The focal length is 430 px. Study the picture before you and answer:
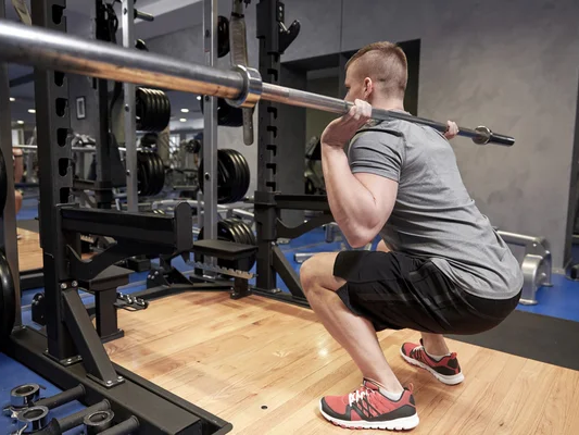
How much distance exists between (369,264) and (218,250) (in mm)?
1289

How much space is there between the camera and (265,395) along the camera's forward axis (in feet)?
4.97

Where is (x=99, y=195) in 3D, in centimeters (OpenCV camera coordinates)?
(-140, -16, 321)

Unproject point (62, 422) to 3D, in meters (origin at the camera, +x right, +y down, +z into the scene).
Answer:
(-0.65, 0.59, 1.25)

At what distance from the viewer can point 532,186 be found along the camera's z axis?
398 cm

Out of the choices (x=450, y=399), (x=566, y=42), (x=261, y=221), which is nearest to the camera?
(x=450, y=399)

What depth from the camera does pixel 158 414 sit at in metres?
1.32

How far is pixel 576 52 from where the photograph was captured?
3.67m

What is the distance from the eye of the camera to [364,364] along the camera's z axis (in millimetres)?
1333

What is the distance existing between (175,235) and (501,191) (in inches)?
148

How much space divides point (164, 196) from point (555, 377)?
6939 millimetres

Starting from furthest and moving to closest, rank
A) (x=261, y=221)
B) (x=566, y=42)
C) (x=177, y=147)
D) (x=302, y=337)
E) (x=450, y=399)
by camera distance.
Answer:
(x=177, y=147)
(x=566, y=42)
(x=261, y=221)
(x=302, y=337)
(x=450, y=399)

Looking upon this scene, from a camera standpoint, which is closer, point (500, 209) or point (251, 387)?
point (251, 387)

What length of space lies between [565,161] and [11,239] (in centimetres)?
414

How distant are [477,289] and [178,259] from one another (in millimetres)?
3411

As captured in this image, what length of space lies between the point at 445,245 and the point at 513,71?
3480 mm

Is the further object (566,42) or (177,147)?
(177,147)

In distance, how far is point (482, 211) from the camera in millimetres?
4300

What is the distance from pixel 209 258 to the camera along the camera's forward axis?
9.79ft

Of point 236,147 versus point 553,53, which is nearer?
point 553,53

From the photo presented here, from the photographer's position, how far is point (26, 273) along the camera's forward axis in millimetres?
3108

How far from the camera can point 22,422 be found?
1401mm

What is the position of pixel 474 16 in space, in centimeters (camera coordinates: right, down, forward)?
(179, -194, 419)
